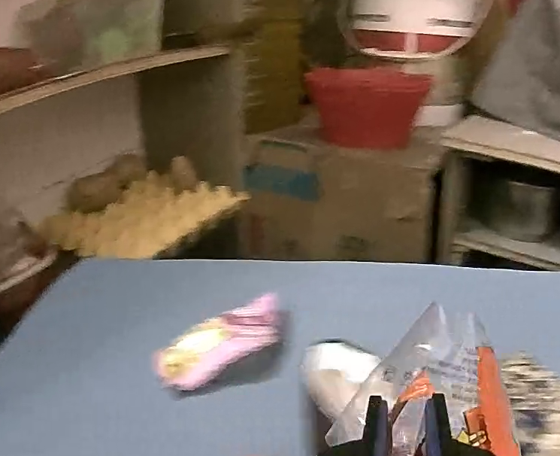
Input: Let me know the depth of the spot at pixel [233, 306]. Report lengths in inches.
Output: ~17.1 inches
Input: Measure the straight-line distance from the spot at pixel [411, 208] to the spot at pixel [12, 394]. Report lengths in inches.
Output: ~22.8 inches
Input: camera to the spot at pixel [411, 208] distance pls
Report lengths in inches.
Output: ~26.7 inches
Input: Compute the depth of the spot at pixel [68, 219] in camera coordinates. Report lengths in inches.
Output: ~30.7 inches
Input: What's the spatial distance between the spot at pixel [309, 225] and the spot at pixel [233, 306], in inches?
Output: ~15.5 inches
